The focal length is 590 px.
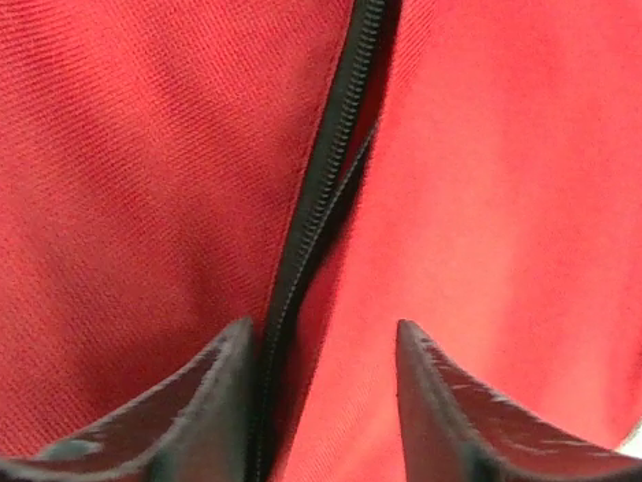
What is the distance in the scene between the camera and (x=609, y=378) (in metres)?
0.250

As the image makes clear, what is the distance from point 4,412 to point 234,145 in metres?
0.094

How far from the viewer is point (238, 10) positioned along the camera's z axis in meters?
0.160

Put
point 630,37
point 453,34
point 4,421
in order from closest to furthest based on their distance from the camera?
1. point 4,421
2. point 453,34
3. point 630,37

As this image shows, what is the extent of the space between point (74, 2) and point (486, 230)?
145 mm

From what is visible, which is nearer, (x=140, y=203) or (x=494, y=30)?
(x=140, y=203)

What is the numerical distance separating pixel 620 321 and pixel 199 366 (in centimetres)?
20.4

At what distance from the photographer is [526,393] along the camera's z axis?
23.2 cm

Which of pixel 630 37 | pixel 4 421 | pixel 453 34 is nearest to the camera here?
pixel 4 421

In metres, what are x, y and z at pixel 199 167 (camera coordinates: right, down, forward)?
(-0.034, -0.020, 0.166)

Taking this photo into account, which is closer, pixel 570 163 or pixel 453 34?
pixel 453 34

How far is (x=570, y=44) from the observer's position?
209 mm

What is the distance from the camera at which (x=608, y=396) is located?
0.822ft

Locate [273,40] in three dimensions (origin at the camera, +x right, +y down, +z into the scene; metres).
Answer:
(-0.013, -0.055, 0.165)

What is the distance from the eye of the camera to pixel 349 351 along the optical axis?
0.615 ft

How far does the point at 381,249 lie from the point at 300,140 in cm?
4.3

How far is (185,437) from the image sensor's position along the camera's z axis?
0.077 meters

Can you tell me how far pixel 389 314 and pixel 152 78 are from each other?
10.2cm

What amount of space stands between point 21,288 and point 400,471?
0.454 ft

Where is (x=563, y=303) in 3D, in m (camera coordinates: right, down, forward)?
(0.096, 0.025, 0.232)

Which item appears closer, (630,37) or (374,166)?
(374,166)

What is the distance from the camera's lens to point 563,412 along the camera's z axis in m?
0.241

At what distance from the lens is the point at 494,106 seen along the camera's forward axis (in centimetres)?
19.8
